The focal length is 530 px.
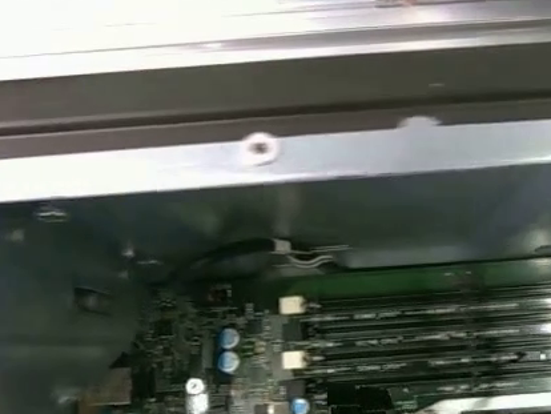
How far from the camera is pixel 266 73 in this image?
7.8cm

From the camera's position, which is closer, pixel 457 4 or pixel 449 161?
pixel 449 161

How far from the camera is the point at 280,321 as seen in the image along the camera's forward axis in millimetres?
219

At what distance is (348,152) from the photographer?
0.075 m

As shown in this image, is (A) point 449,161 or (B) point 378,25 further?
(B) point 378,25

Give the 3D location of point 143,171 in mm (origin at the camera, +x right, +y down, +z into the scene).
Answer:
(-19, -5, 78)

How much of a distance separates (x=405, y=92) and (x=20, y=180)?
0.057 meters

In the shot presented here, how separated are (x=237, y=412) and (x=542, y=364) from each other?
123mm

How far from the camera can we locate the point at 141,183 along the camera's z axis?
77 millimetres

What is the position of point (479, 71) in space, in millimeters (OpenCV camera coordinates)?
(30, -20, 74)

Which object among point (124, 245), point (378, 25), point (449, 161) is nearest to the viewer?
point (449, 161)

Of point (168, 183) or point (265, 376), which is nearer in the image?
point (168, 183)

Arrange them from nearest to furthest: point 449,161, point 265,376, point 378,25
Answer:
point 449,161
point 265,376
point 378,25

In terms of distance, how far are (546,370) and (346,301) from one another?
0.084 metres

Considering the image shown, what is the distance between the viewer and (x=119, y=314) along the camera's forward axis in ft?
0.541

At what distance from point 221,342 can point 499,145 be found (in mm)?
162

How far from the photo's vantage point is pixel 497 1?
0.873 ft

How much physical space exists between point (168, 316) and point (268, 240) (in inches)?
3.03

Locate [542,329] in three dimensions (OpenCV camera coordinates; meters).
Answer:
(0.108, 0.050, 0.204)

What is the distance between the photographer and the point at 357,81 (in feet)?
0.250

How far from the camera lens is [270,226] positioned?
0.156 m

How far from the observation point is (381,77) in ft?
0.249

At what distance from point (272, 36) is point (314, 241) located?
0.133m
